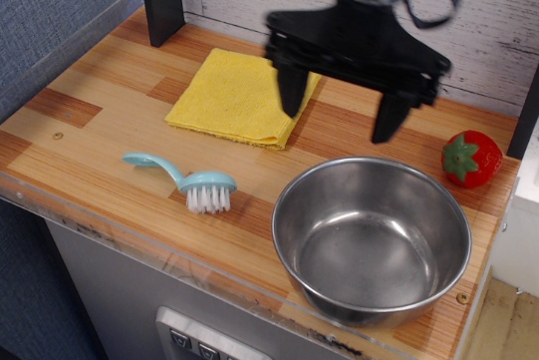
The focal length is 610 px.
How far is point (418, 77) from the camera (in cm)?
33.2
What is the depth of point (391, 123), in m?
0.352
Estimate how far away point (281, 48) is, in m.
0.343
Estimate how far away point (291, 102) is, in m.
0.368
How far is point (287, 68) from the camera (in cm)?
34.5
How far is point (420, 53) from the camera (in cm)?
32.7
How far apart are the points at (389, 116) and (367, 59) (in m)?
0.041
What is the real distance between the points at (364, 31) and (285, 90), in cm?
6.8
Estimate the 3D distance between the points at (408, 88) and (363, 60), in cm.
3.1
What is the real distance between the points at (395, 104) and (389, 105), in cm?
0.4
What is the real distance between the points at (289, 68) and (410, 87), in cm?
6.9
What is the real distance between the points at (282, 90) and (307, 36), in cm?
4.3
